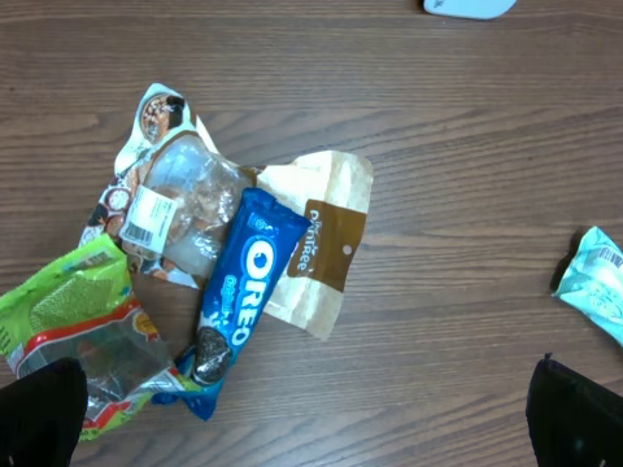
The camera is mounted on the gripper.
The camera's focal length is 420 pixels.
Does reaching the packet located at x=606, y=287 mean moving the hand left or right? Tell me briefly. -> Pretty sure it's right.
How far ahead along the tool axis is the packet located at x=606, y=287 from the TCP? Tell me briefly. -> Approximately 26.7 centimetres.
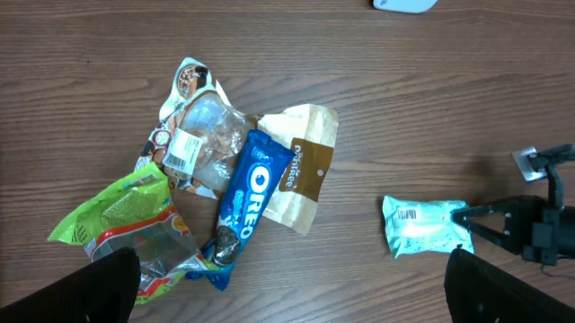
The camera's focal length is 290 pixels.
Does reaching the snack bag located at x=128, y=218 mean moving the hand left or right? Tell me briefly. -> Pretty sure it's left.
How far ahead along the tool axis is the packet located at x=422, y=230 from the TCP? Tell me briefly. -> Approximately 23.9 centimetres.
